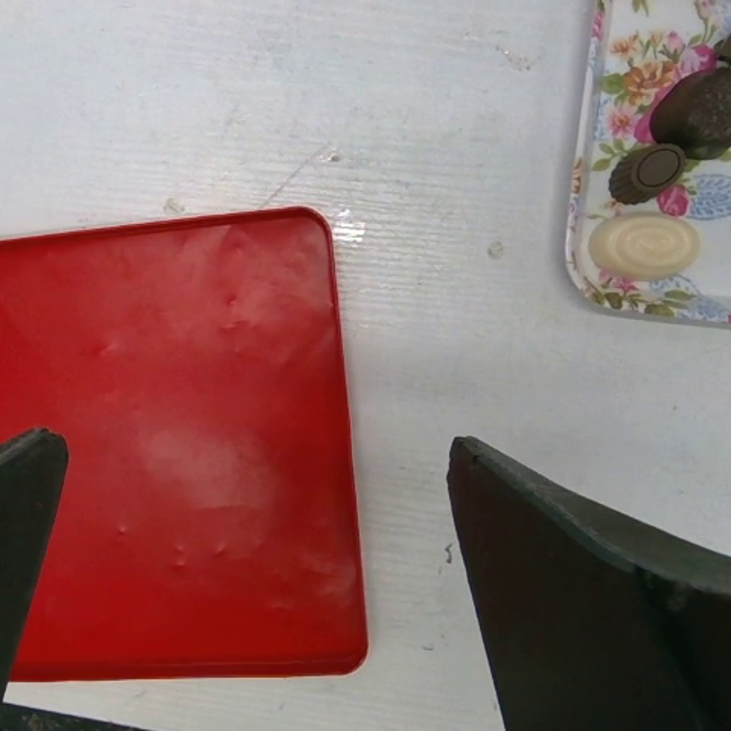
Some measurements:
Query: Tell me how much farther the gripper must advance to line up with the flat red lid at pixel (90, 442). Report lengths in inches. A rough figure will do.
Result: 3in
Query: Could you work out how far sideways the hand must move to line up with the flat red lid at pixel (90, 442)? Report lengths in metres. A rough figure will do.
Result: left by 0.08m
